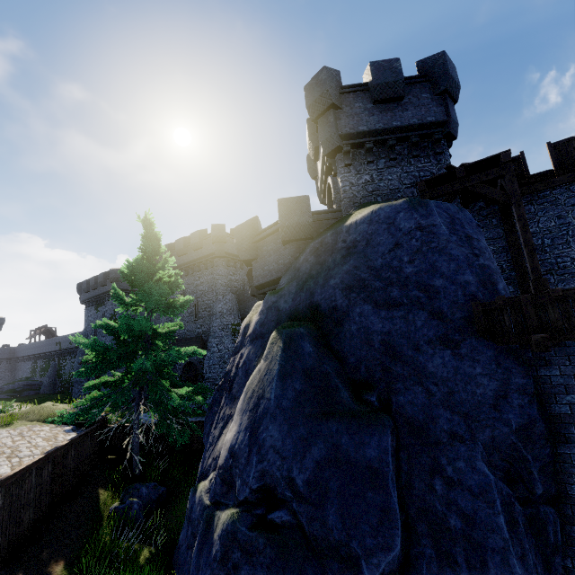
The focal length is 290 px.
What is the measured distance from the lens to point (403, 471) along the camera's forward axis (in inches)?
227

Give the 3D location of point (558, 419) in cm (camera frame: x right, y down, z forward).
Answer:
(551, 268, 585)

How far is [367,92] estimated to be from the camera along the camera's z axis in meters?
13.1

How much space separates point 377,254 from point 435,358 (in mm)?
3412

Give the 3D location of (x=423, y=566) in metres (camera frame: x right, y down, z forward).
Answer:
(2.36, 4.83, 4.98)

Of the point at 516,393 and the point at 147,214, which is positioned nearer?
the point at 516,393

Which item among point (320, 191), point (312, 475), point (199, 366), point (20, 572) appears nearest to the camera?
point (312, 475)

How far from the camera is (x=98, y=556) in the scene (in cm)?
736

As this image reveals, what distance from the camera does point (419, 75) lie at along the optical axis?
13.1 m

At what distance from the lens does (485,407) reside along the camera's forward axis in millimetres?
5934

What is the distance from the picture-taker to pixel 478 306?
6.74 meters

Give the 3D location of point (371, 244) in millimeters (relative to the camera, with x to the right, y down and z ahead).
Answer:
(2646, -1344, 9055)

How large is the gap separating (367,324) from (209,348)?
21.6 m

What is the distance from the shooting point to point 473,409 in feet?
19.5

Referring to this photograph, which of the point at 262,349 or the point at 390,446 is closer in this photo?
the point at 390,446

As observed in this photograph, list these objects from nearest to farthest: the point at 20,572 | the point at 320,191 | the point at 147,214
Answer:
the point at 20,572 < the point at 147,214 < the point at 320,191

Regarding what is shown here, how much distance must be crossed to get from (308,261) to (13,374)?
89798 mm

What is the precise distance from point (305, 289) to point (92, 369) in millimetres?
8105

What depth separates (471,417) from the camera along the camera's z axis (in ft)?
19.3

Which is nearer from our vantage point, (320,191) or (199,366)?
(320,191)

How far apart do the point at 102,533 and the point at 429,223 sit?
1267cm

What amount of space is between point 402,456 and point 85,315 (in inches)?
1962

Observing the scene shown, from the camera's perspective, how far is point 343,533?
507cm
